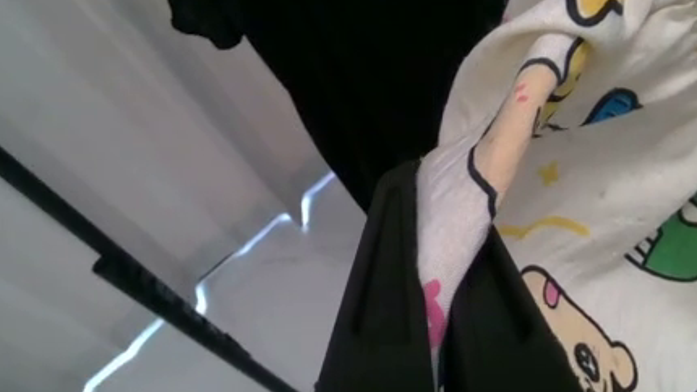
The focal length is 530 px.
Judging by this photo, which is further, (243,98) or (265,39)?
(243,98)

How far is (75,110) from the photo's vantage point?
1197 millimetres

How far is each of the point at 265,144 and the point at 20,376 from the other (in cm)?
87.9

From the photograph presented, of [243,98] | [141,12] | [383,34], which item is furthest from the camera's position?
[243,98]

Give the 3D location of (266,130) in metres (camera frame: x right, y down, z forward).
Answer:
(-0.227, -0.184, 1.500)

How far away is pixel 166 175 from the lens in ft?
4.66

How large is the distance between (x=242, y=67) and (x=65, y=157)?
1.525 ft

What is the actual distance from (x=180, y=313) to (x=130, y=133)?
0.76m

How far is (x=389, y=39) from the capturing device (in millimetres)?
610

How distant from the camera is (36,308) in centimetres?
138.9

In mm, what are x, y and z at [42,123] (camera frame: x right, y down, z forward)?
(-661, -156, 1172)

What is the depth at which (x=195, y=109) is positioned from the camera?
4.407 ft

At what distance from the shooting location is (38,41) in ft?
3.48

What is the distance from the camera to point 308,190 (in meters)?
1.68

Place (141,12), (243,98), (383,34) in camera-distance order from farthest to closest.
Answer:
(243,98)
(141,12)
(383,34)

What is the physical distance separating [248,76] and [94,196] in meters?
0.48

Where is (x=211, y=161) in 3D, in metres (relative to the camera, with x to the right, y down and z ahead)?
(-0.373, -0.095, 1.468)

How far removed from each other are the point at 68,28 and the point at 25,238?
1.716 feet

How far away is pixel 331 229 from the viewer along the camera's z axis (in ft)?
5.06

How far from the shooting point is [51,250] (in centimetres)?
133.1

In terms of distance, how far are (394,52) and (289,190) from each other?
106.0 cm

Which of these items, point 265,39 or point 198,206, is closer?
point 265,39

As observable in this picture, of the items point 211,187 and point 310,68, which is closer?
point 310,68
